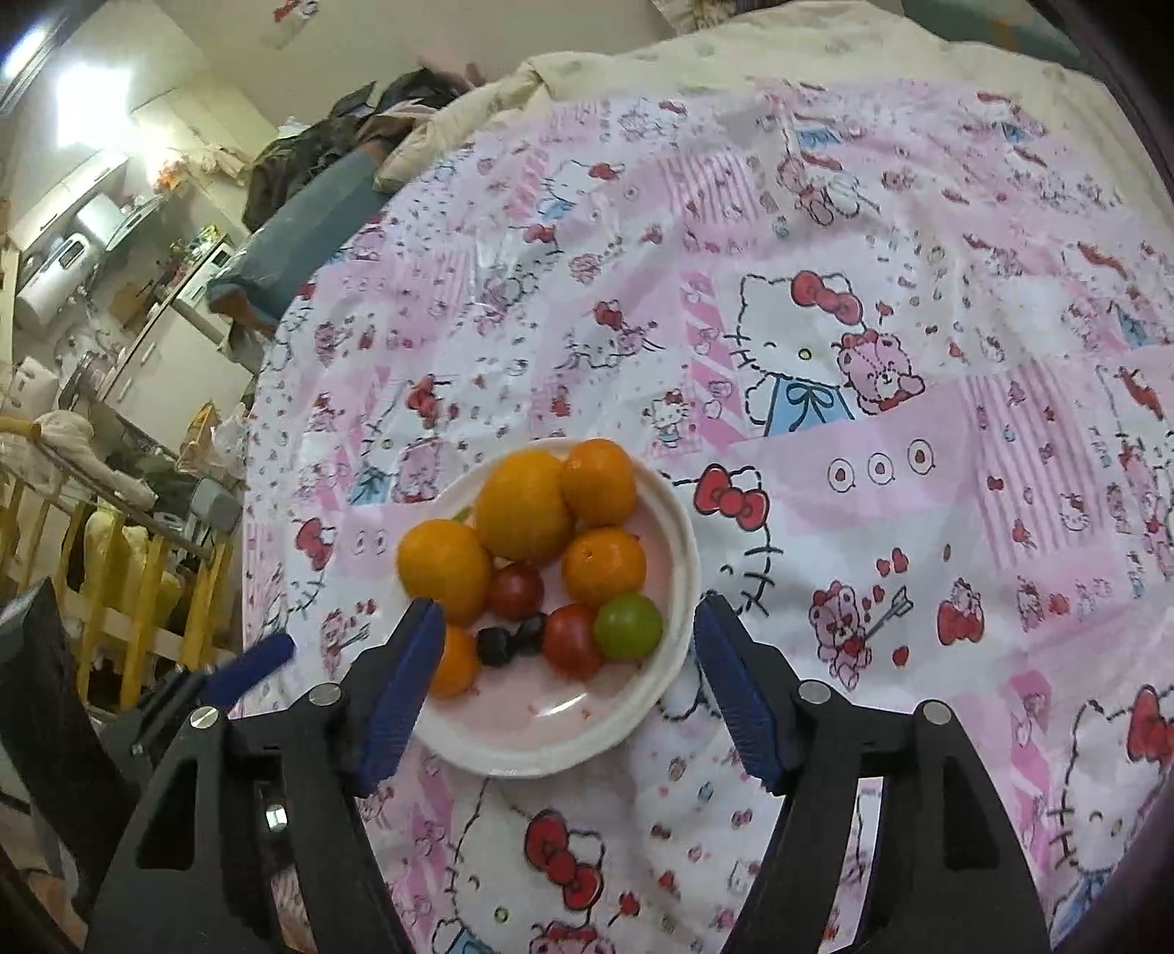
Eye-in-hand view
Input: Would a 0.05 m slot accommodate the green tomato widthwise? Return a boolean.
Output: True
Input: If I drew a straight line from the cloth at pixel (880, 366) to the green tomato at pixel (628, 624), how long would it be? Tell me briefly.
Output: Estimated: 0.199 m.
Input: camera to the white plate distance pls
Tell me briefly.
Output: Maybe 0.177 m.
